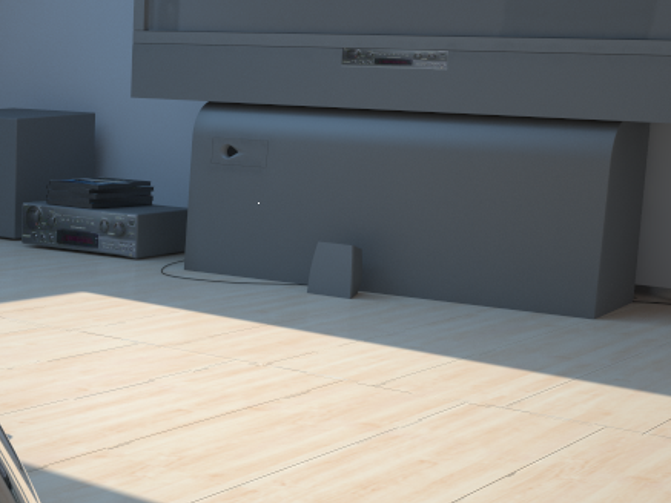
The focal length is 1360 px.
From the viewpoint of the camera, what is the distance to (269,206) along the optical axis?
3862 millimetres

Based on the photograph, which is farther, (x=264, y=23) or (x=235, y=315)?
(x=264, y=23)

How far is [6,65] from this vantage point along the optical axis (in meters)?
5.07

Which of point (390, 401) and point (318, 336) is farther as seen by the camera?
point (318, 336)

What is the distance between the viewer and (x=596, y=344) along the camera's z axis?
10.2ft

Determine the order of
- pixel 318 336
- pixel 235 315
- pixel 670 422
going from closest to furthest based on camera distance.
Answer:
pixel 670 422 → pixel 318 336 → pixel 235 315

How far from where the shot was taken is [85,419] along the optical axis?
6.95 feet

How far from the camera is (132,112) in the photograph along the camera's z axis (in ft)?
15.7

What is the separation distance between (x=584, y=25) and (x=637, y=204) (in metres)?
0.55

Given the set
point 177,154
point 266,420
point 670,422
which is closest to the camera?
point 266,420

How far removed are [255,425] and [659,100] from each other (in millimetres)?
1684

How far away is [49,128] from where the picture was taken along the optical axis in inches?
180

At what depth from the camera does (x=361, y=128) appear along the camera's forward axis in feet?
12.3

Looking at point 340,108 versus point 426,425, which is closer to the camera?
point 426,425

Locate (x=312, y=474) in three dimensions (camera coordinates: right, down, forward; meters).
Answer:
(-0.03, 0.31, 1.89)

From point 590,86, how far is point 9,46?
245 cm

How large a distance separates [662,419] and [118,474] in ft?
3.35

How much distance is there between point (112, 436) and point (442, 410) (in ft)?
2.00

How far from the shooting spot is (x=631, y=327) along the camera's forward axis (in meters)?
3.39

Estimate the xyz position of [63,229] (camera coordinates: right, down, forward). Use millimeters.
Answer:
(-860, -71, 4262)

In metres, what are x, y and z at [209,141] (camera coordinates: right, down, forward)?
(-0.36, -0.32, 3.94)

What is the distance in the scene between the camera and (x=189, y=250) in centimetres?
398

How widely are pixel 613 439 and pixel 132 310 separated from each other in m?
1.36
